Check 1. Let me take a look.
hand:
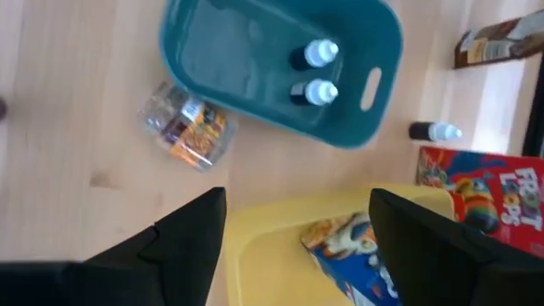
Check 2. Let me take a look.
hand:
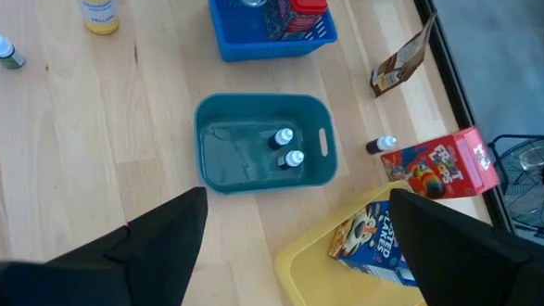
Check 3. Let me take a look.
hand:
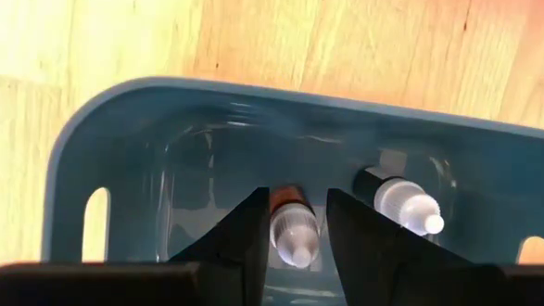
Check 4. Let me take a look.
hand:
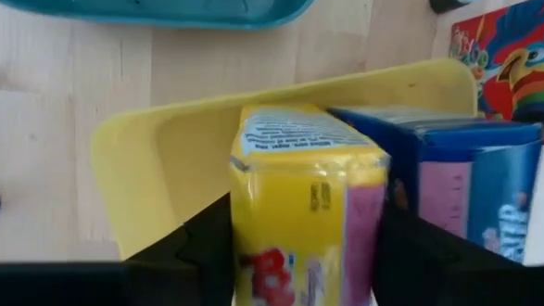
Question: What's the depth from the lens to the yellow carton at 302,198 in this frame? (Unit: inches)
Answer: About 2.9 inches

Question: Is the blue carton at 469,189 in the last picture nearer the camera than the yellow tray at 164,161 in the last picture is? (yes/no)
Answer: Yes

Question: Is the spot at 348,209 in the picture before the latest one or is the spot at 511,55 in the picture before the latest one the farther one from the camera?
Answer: The spot at 511,55 in the picture before the latest one

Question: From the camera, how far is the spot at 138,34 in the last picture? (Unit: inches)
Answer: About 7.3 inches

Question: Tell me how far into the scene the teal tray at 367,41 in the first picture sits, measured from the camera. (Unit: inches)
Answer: About 9.1 inches

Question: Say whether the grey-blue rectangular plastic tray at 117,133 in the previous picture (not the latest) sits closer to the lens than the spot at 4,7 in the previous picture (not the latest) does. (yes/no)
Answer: Yes

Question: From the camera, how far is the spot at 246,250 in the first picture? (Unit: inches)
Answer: About 9.9 inches

